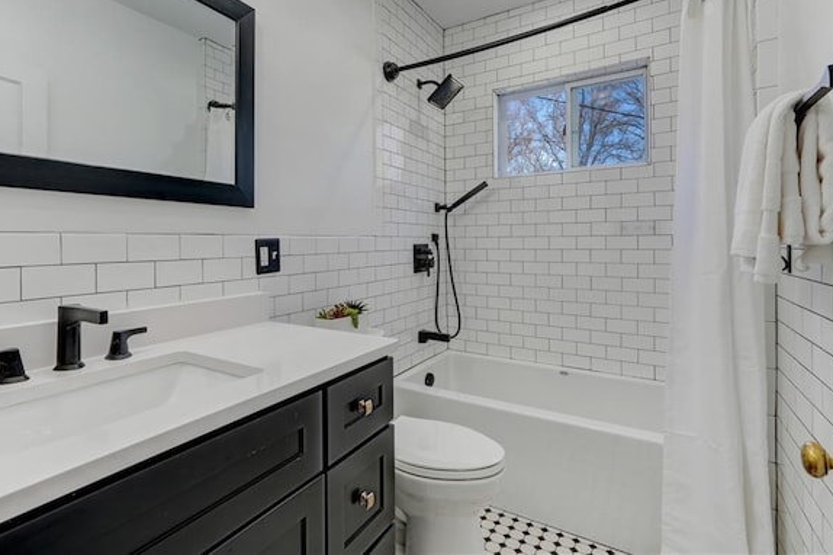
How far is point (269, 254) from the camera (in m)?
1.605
